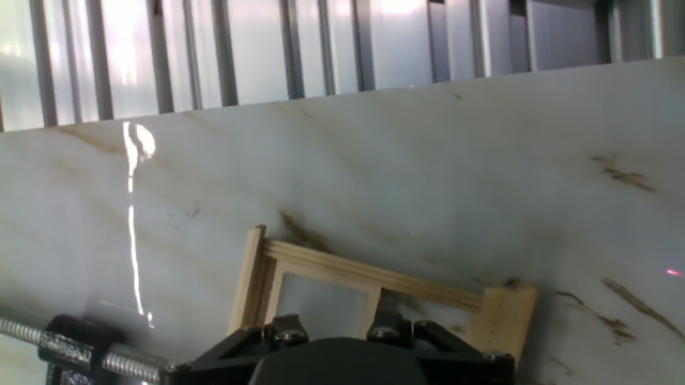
Question: For this image, determine the depth of the point at (434, 132).
(1) 25.6 cm
(2) 43.9 cm
Answer: 1

Question: For this image, determine the depth of the point at (451, 162).
(1) 5.4 cm
(2) 11.7 cm
(3) 55.6 cm
(4) 25.5 cm
Answer: 4

Question: For this image, determine the depth of the point at (146, 293).
(1) 29.4 cm
(2) 16.6 cm
Answer: 1

Question: For this image, determine the depth of the point at (63, 329).
(1) 47.5 cm
(2) 79.9 cm
(3) 28.3 cm
(4) 134.2 cm
Answer: 3

Question: For this image, determine the depth of the point at (156, 157).
(1) 28.7 cm
(2) 48.0 cm
Answer: 1

